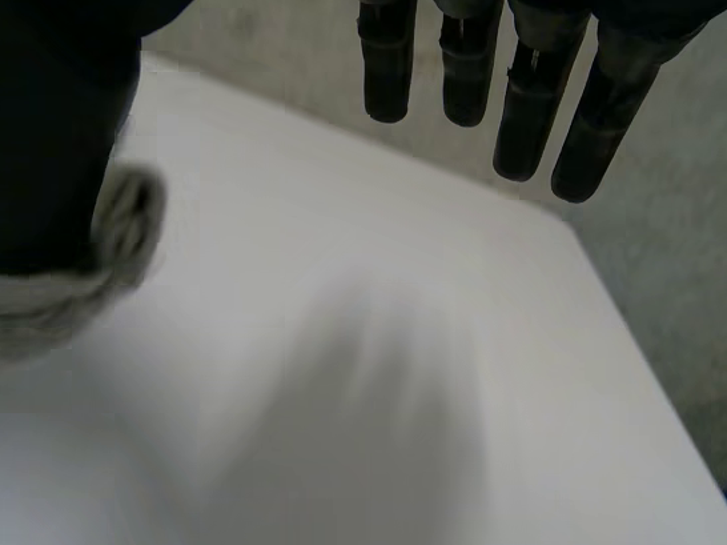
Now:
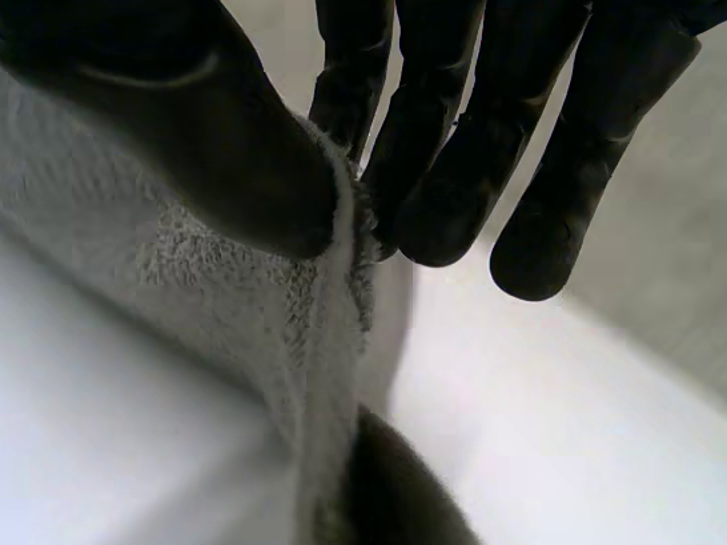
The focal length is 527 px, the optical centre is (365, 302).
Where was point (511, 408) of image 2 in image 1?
[261, 218]
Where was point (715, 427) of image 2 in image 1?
[475, 202]
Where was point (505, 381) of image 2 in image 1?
[254, 198]
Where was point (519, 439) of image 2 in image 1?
[269, 240]
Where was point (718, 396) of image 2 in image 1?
[480, 180]
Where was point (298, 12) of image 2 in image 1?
out of view
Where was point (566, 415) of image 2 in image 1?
[322, 214]
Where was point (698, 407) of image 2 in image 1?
[459, 189]
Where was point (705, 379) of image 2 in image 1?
[466, 168]
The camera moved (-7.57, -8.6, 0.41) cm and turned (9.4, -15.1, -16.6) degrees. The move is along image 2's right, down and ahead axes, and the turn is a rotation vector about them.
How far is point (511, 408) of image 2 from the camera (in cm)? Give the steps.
Same point in image 1: (261, 218)
Lens distortion: small
Without the rotation = (261, 218) rotated by (-9.4, 15.1, 16.6) degrees = (415, 299)
Parallax in y = 299 - 408 = -109 px
Pixels from centre = 299 - 302 = -3 px
Depth = (focal length * move down - pixels from centre * move ahead) / parallax = (527 * (-8.6) - (-3) * 0.41) / (-109) = (-4532.2 - (-1.23)) / (-109) = -4530.97 / (-109) = 41.6 cm
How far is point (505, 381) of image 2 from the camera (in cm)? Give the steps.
Same point in image 1: (254, 198)
Lens distortion: small
Without the rotation = (254, 198) rotated by (-9.4, 15.1, 16.6) degrees = (415, 279)
Parallax in y = 279 - 381 = -102 px
Pixels from centre = 279 - 302 = -23 px
Depth = (focal length * move down - pixels from centre * move ahead) / parallax = (527 * (-8.6) - (-23) * 0.41) / (-102) = (-4532.2 - (-9.43)) / (-102) = -4522.77 / (-102) = 44.3 cm
